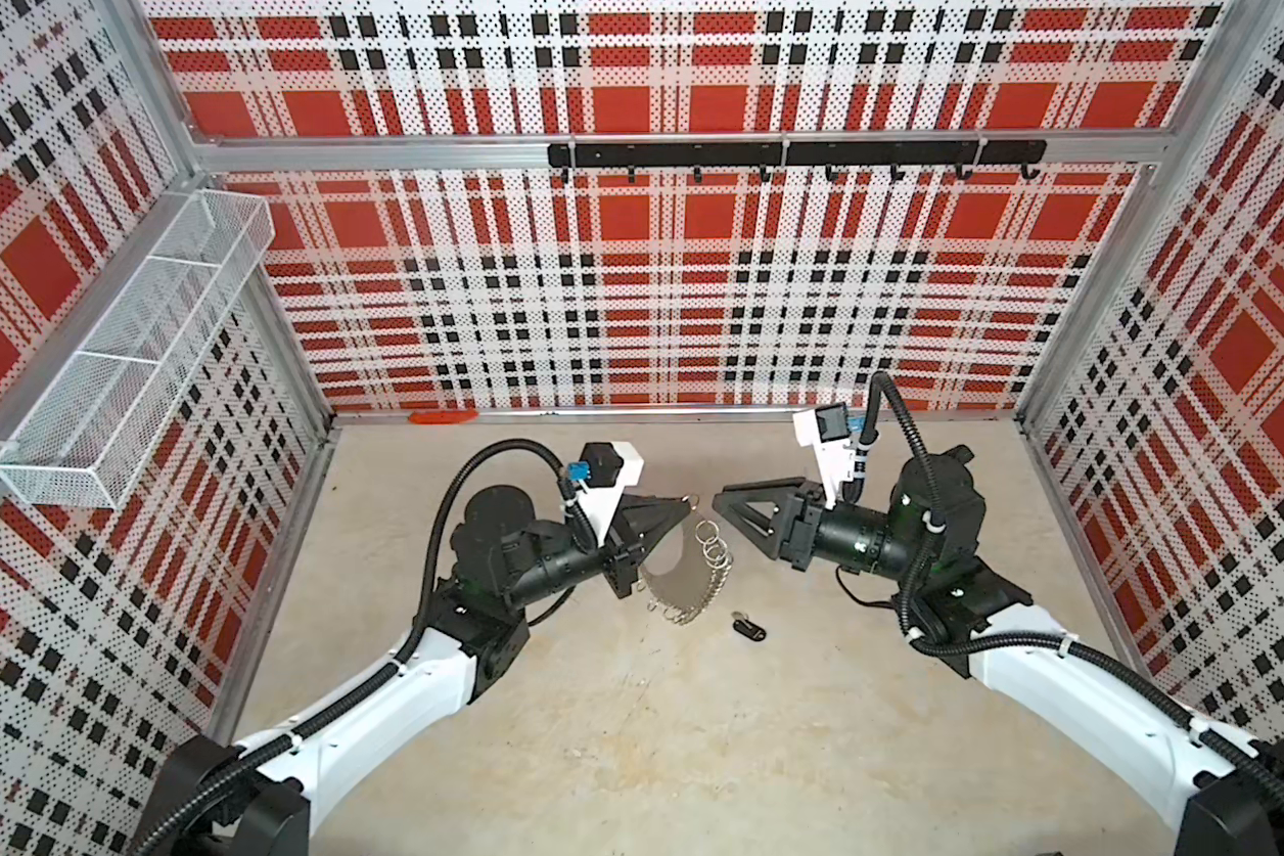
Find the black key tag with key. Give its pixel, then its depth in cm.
(743, 624), 99.0 cm
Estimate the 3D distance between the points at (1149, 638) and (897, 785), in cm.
43.4
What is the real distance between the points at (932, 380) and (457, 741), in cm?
92.6
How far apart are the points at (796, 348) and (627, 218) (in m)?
0.363
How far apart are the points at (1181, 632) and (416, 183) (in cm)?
113.0
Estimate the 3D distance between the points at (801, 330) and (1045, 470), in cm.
46.4
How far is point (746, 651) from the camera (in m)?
0.975
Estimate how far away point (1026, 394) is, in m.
1.248
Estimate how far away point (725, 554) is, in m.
0.747
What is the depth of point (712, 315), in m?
1.169
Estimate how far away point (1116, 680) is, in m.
0.505
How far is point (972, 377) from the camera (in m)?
1.238
